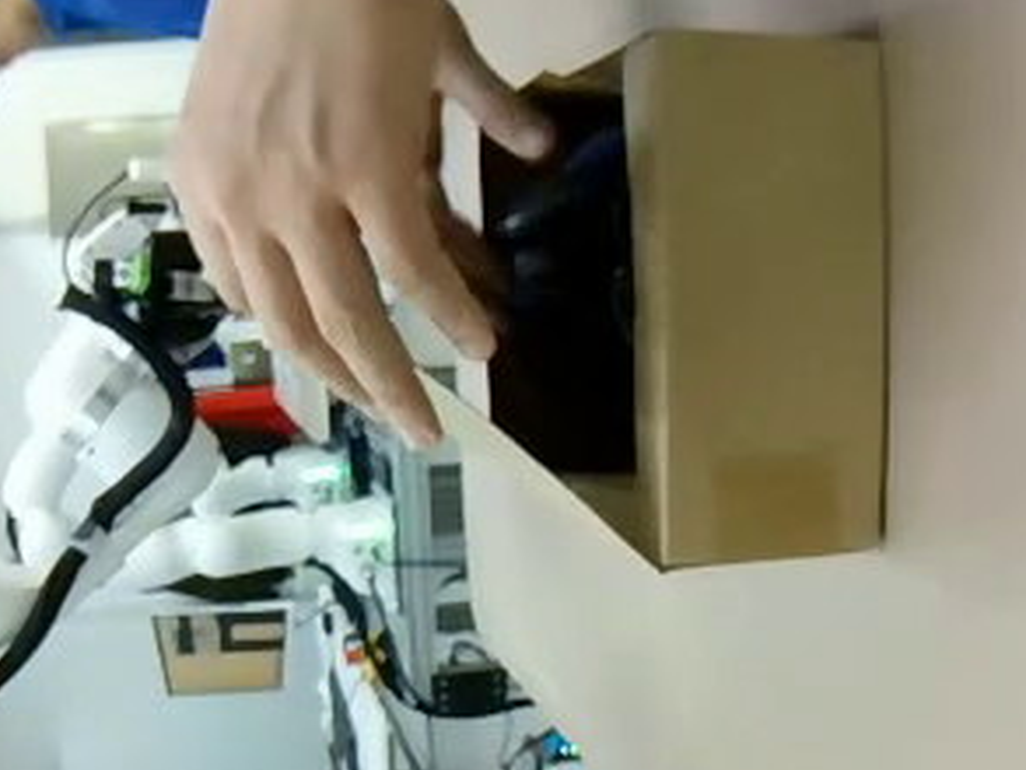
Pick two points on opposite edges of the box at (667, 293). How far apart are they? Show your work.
Real span ≈ 18.3 cm
Edges: (667, 33), (667, 565)
Span in the image = 565 − 33 = 532 px
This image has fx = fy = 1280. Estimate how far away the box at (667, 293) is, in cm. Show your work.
Distance = focal length × real span ÷ span in the image = 1280 × 18.3 ÷ 532 = 44.0 cm
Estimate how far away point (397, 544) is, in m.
2.38
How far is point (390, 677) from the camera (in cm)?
259.3
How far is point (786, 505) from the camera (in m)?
0.44
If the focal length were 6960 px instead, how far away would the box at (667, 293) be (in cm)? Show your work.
Distance = focal length × real span ÷ span in the image = 6960 × 18.3 ÷ 532 = 239.4 cm
